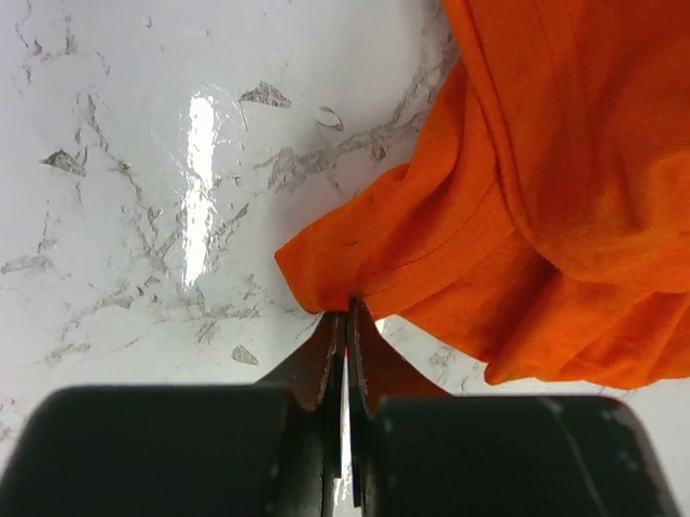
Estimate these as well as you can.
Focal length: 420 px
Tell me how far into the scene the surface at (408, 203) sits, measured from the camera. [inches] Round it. 5 inches, roughly.
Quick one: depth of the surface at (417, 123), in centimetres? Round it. The depth is 13 centimetres.
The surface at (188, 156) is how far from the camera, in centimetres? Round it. Looks like 13 centimetres.
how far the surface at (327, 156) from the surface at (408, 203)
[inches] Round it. It's about 1 inch.
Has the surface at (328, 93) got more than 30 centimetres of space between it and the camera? No.
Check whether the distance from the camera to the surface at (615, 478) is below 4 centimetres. Yes.
